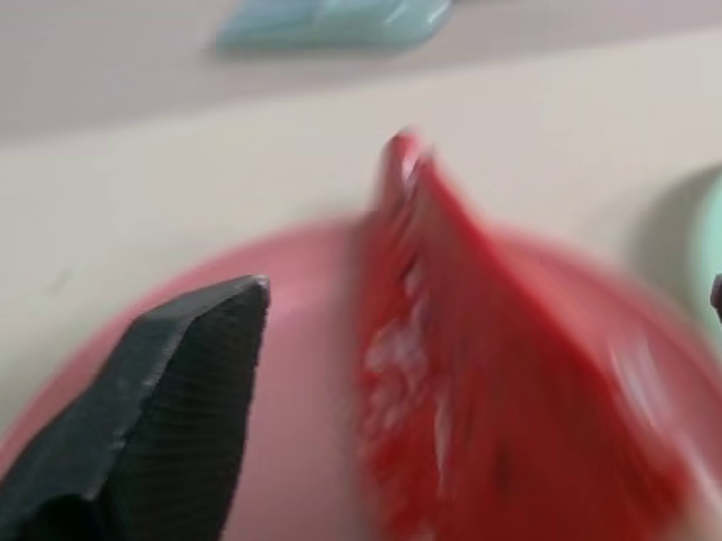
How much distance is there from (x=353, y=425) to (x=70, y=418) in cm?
13.0

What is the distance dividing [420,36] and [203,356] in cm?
31.6

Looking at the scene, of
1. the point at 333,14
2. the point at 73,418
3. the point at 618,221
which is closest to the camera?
the point at 73,418

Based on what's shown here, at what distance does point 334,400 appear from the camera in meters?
0.198

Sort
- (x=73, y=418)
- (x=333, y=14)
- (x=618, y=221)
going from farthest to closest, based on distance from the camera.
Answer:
(x=333, y=14) > (x=618, y=221) > (x=73, y=418)

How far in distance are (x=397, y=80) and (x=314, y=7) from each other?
0.263 ft

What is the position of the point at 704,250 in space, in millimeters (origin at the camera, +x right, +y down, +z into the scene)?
(121, -7, 222)

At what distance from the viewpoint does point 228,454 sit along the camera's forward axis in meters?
0.088

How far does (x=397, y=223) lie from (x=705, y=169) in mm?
149

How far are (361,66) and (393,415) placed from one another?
22.8 centimetres

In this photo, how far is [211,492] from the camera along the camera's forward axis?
82 mm

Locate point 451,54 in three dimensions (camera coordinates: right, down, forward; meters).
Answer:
(0.048, -0.116, 0.349)

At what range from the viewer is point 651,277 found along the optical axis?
0.220 m

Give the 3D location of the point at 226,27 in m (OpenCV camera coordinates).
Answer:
(-0.076, -0.139, 0.383)

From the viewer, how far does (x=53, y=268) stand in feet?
0.817

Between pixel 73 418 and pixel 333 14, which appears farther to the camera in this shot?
pixel 333 14

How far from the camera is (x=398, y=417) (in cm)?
16.9

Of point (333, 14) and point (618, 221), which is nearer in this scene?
point (618, 221)

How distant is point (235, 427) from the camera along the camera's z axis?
0.297 ft

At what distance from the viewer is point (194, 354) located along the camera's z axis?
7.8cm

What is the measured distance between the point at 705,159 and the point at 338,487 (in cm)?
20.2

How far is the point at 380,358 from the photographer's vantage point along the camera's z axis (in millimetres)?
186

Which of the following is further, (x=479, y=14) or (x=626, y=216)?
(x=479, y=14)
